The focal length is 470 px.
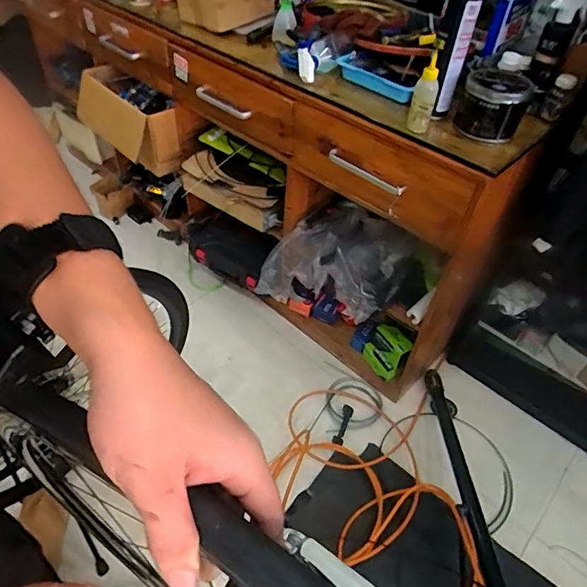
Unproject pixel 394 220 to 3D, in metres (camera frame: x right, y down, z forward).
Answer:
(0.243, -0.175, 1.112)

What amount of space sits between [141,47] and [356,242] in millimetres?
871

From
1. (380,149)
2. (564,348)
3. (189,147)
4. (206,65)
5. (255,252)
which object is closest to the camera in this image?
(380,149)

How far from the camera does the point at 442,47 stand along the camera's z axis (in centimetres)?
98.1

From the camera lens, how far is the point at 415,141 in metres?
0.97

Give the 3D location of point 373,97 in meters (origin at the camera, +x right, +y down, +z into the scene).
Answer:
(0.190, -0.464, 1.100)

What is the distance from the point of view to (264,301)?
173.0 cm

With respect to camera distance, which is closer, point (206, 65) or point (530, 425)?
point (206, 65)

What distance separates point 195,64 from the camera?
1247 mm

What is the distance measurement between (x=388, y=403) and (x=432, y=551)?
44.3cm

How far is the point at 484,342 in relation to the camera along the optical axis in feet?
4.85

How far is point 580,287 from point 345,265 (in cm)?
69.9

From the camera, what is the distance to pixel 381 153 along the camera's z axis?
3.362ft

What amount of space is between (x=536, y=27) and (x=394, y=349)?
0.99 meters

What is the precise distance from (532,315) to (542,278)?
121 mm

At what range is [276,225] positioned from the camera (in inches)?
57.06

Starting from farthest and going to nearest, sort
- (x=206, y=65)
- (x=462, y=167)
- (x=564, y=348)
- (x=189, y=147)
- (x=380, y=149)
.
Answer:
(x=189, y=147)
(x=564, y=348)
(x=206, y=65)
(x=380, y=149)
(x=462, y=167)

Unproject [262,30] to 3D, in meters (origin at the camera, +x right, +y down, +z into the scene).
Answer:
(-0.086, -0.734, 1.300)

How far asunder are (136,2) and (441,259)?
1236 mm

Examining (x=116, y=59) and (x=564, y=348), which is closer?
(x=564, y=348)

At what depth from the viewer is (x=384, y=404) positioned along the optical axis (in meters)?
1.44

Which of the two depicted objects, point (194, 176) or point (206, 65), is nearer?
point (206, 65)

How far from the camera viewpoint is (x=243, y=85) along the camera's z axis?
3.861ft
